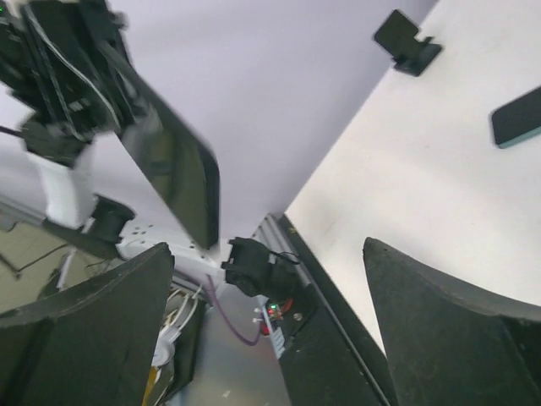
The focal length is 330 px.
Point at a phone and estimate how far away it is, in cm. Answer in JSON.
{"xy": [173, 156], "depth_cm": 17.2}
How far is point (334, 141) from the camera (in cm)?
89.0
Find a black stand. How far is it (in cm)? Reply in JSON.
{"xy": [406, 38], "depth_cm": 64.3}
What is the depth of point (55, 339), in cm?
6.9
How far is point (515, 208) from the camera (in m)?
0.367
